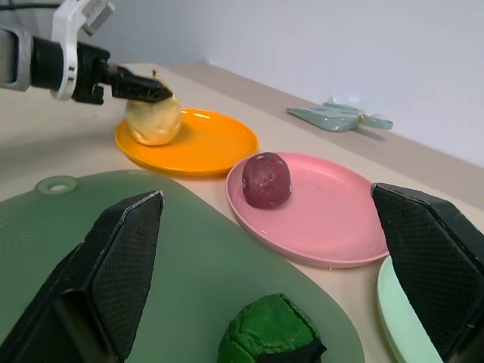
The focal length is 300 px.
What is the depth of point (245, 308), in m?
0.175
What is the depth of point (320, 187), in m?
0.384
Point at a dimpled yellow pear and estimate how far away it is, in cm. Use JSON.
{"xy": [153, 122], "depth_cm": 38.4}
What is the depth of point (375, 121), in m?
0.583
